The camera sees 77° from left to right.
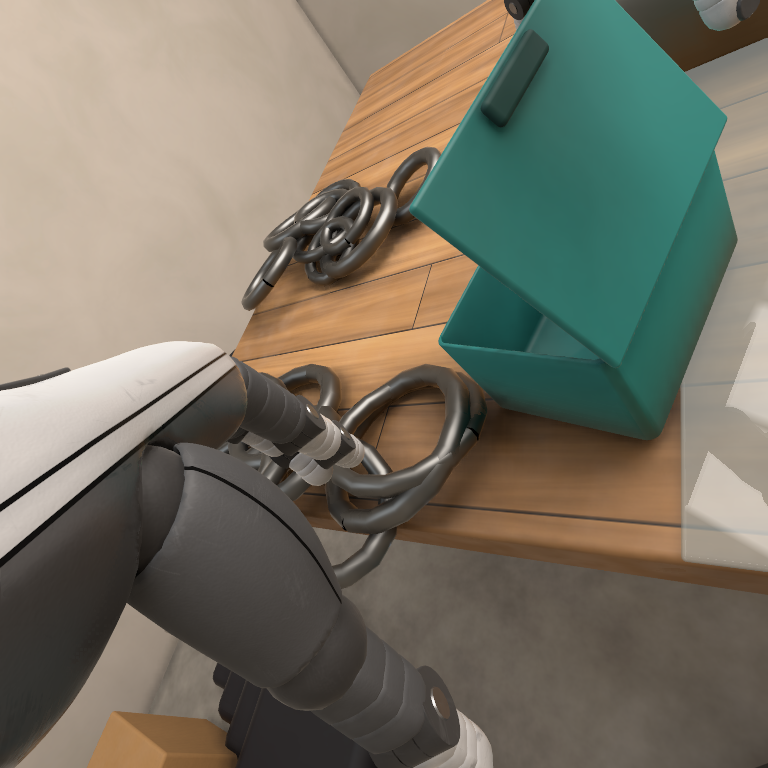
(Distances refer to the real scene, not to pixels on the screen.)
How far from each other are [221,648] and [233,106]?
2.372 metres

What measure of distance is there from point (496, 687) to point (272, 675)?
3.709 ft

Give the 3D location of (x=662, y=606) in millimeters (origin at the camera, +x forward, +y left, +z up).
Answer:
(926, -532, -425)

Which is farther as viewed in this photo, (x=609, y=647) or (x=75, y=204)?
(x=75, y=204)

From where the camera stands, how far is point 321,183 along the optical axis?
0.862 m

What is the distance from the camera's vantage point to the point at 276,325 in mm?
676

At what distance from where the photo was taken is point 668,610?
3.009 ft

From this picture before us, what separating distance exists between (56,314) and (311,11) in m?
1.985

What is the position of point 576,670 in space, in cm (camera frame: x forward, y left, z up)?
(95.3, -37.8, -56.3)

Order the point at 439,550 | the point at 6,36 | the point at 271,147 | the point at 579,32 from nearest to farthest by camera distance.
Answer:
the point at 579,32
the point at 439,550
the point at 6,36
the point at 271,147

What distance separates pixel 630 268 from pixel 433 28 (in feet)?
8.712

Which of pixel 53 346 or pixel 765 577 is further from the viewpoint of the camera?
pixel 53 346

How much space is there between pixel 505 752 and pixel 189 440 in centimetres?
114.6

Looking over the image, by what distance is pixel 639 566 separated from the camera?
0.286 meters

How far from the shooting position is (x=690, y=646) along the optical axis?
2.858 ft

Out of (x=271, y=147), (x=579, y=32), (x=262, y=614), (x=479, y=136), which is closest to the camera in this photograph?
(x=262, y=614)

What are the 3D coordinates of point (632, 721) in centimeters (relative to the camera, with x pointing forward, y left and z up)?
(86.4, -44.3, -60.1)

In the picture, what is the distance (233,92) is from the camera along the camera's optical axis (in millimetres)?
2039

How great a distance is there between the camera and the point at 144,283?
66.12 inches

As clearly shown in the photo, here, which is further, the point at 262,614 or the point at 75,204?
the point at 75,204

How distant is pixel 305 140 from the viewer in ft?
7.692

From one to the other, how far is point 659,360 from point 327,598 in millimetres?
250

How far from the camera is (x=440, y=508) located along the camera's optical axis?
36.3cm
